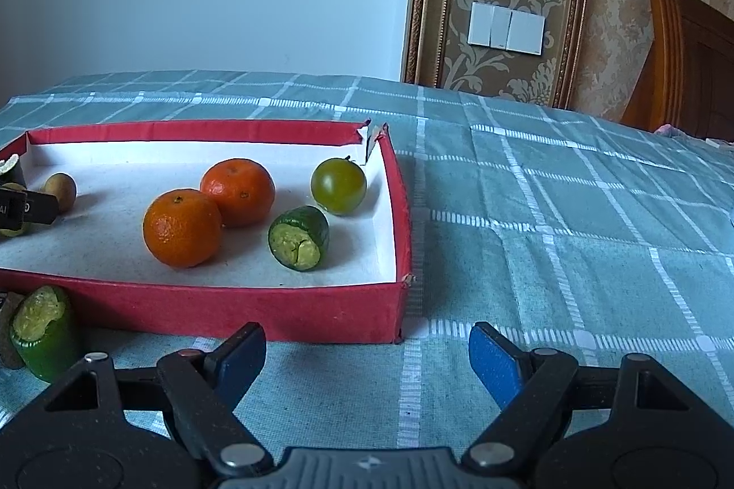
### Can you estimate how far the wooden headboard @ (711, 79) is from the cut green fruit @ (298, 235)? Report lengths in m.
1.248 m.

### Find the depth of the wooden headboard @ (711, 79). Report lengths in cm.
84.0 cm.

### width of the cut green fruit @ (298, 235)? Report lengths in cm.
3.1 cm.

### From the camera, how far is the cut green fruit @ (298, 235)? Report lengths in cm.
20.9 cm.

